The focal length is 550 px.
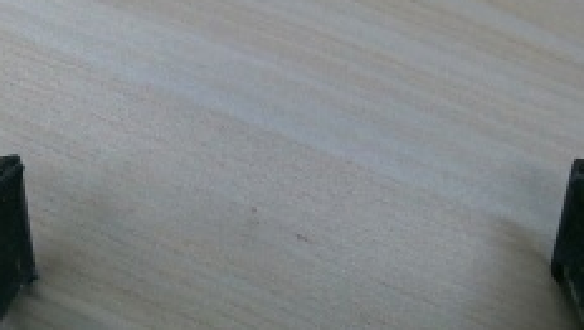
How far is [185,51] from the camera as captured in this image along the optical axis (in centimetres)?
11.7

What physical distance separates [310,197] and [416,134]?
0.026 meters

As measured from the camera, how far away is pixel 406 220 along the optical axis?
0.346ft

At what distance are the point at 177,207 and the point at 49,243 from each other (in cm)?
2.4

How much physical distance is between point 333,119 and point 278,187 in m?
0.019

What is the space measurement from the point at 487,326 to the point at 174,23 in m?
0.087

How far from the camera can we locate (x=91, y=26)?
11.8cm

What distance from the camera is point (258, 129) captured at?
11.1 cm

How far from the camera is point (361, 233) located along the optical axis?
0.104 metres

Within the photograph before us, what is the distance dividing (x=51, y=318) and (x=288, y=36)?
0.075 meters

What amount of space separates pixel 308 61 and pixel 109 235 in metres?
0.055

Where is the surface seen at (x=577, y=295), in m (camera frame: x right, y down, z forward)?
(0.047, 0.021, 0.095)

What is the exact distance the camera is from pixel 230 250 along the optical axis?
0.328 feet

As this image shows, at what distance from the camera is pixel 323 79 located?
11.7 cm

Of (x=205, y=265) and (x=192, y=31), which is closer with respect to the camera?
(x=205, y=265)

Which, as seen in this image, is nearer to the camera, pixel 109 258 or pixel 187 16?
pixel 109 258

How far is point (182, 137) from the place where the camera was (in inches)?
4.28

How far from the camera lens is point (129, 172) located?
4.12 inches

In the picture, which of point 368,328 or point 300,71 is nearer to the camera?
point 368,328

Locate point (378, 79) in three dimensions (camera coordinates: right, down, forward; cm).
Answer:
(1.8, -1.8, 11.9)

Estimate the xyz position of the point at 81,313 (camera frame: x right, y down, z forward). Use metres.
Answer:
(-0.037, 0.026, 0.093)
